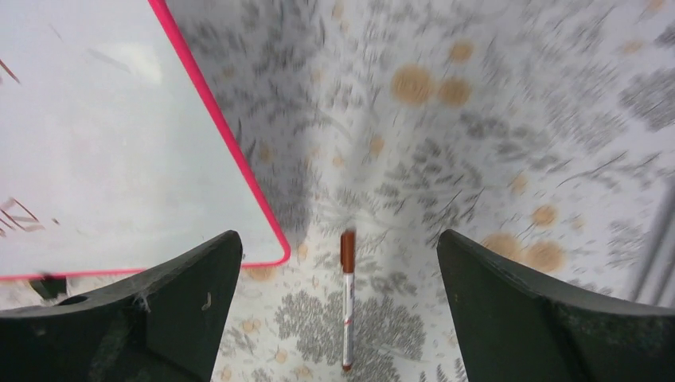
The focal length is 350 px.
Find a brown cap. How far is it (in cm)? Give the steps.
Pixel: (348, 239)
Opposite edges: (347, 231), (347, 272)
Size in pixels = 272 - 231 = 41 px
Actual size ≈ 4.2 cm
Depth = focal length · actual size / size in pixels = 350 · 4.2 / 41 = 35.9 cm
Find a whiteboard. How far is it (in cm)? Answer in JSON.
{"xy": [127, 182], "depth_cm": 25.4}
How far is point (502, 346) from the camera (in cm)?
9.0
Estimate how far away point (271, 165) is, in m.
0.360
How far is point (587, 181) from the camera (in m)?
0.312
